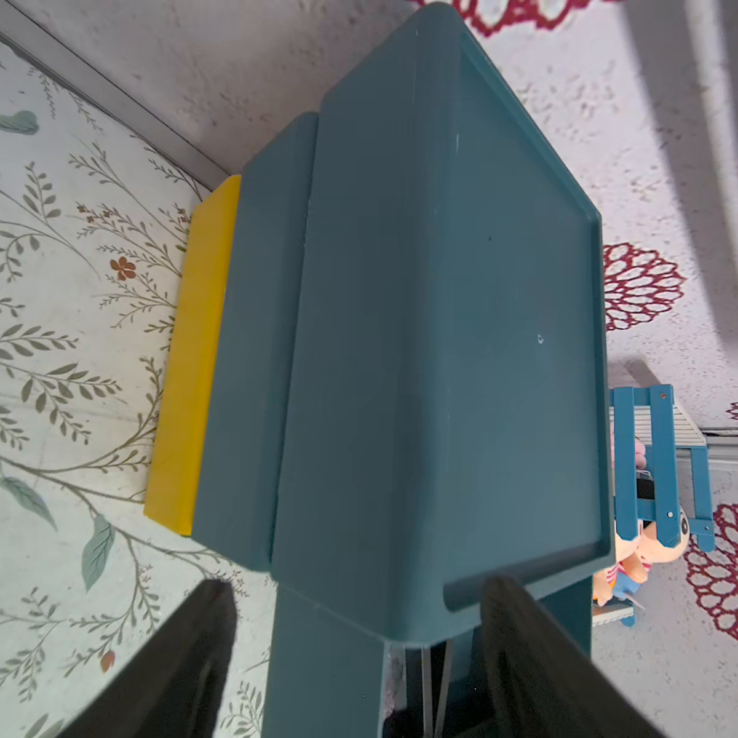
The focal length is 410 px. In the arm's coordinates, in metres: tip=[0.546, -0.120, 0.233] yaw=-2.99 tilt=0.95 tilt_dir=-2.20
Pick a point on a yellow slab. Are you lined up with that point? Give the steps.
Yellow slab: pixel (170, 503)
Where the gripper would land if it went straight down: (112, 496)
Error right in the picture ≈ 0.015 m
Error up in the picture ≈ 0.000 m
Picture right, in the arm's axes = (cos(yaw), sin(yaw)) = (cos(-2.99), sin(-2.99)) = (-0.989, -0.151)
Picture up, in the arm's axes = (-sin(yaw), cos(yaw)) = (0.151, -0.989)
Move = error right × picture right + error up × picture up = 0.015 × (-0.989, -0.151) + 0.000 × (0.151, -0.989) = (-0.015, -0.002) m
New position = tip + move = (0.546, -0.120) + (-0.015, -0.002) = (0.531, -0.122) m
Distance to move = √((-0.015)² + (-0.002)²) = 0.015 m
Lined up (within 0.02 m)? 0.015 < 0.02, so yes
